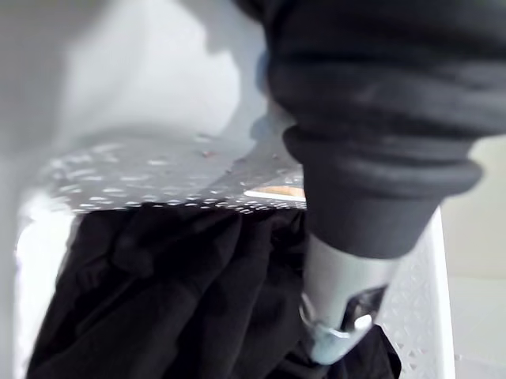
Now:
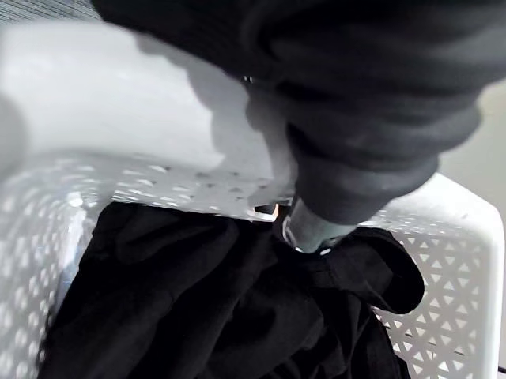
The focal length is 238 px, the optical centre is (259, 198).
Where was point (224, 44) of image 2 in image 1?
moved
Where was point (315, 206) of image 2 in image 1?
on the gripper
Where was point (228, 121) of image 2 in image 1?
moved
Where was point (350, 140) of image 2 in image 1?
on the gripper
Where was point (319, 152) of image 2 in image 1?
on the gripper
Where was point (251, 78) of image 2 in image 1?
moved
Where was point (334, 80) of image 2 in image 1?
on the gripper
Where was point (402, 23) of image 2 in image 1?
on the gripper
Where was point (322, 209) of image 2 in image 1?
on the gripper
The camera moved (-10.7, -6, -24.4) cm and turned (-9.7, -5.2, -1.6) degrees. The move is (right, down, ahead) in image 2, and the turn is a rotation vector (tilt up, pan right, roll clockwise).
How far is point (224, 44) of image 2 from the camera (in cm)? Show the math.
Same point in image 1: it moved, so can't triangulate
Depth by eye ≈ 5.2 cm
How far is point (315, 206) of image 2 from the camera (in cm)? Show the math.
Same point in image 1: it moves with the camera, so can't triangulate
Depth by eye ≈ 7.7 cm
